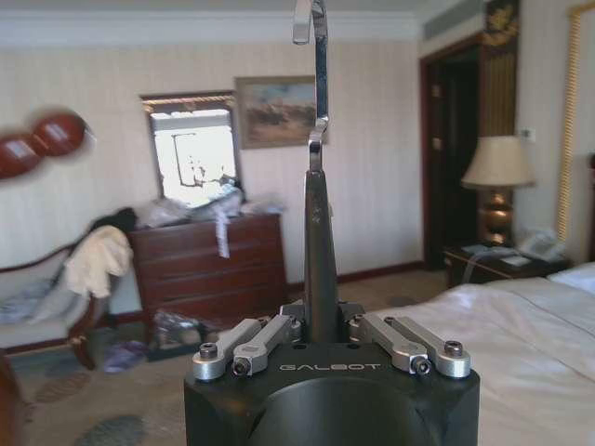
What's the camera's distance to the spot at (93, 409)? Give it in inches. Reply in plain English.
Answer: In camera coordinates, the spot at (93, 409) has a depth of 83.8 inches.
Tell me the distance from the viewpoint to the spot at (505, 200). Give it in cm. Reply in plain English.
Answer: Relative to the camera, the spot at (505, 200) sits at a depth of 247.6 centimetres.
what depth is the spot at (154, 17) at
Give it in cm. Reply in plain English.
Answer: Seen from the camera, the spot at (154, 17) lies at a depth of 291.9 centimetres.
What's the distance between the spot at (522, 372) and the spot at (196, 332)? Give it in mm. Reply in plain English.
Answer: The vector from the spot at (522, 372) to the spot at (196, 332) has a length of 2280 millimetres.
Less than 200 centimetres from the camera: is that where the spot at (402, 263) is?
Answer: no
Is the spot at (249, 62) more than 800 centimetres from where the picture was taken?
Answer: no
